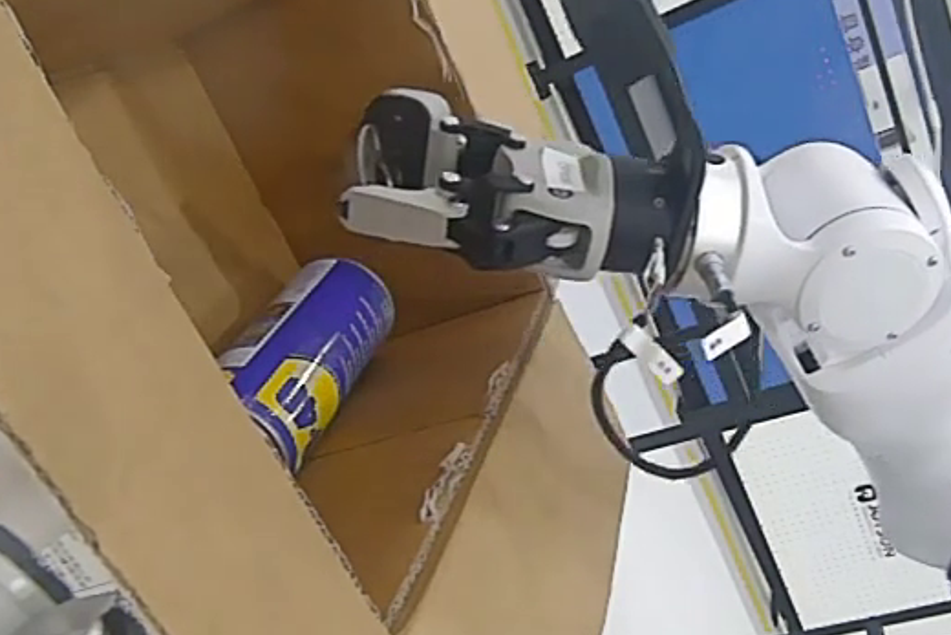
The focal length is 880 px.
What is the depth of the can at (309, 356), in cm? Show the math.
Physical span ≈ 5.9 cm
Edges: (255, 320), (353, 385)
Apparent span = sqrt((353 - 255)^2 + (385 - 320)^2) = 118 px
Distance = focal length * physical span / apparent span = 880 * 5.9 / 118 = 44.0 cm
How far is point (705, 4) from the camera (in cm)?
297.6
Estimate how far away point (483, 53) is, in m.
0.55
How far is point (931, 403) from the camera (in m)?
0.48
